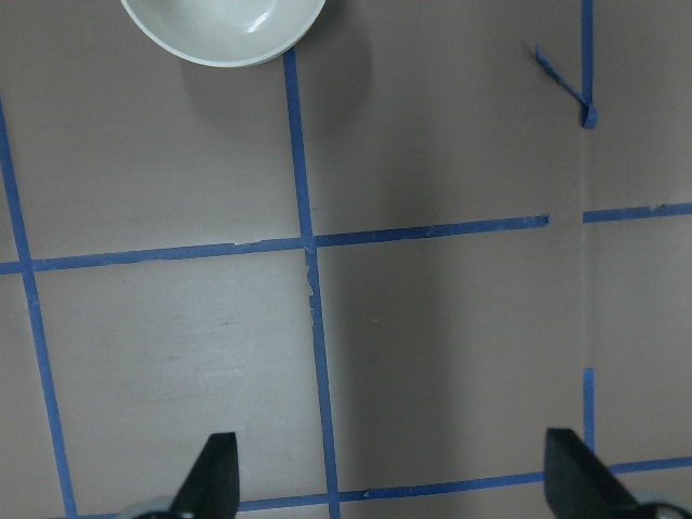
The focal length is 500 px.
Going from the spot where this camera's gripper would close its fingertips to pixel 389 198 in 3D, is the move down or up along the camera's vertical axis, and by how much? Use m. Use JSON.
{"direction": "up", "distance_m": 0.110}

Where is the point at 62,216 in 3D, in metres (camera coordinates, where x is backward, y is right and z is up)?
(-0.420, -0.243, 0.035)

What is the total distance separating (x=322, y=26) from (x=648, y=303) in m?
0.370

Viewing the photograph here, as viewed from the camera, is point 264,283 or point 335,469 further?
point 335,469

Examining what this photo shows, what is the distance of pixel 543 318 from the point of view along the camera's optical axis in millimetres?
446

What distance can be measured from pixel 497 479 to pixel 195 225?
1.184 ft

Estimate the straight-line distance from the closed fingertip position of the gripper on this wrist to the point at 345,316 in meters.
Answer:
0.281

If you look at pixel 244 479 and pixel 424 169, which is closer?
pixel 424 169

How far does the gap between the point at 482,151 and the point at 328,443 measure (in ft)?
0.963

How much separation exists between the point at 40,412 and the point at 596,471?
1.561 feet

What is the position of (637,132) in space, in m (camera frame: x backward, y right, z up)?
(-0.421, 0.242, 0.107)

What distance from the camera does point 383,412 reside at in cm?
45.5

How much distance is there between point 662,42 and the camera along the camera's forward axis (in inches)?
16.19

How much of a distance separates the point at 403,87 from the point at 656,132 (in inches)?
8.59

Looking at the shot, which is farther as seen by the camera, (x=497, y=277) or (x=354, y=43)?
(x=497, y=277)

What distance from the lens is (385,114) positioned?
0.415 meters

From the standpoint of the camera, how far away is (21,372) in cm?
43.9

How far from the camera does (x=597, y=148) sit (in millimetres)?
422

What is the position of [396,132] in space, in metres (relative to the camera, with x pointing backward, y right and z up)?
(-0.418, 0.038, 0.105)

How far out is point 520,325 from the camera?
0.446 meters

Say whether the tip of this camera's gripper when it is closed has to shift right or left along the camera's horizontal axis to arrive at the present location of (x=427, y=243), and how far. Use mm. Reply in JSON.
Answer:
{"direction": "right", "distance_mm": 55}

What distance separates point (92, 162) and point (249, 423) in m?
0.262

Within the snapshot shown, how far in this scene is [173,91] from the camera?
408mm

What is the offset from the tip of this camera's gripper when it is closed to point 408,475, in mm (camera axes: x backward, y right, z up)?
(-305, 42, -143)

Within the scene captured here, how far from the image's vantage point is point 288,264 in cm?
43.2
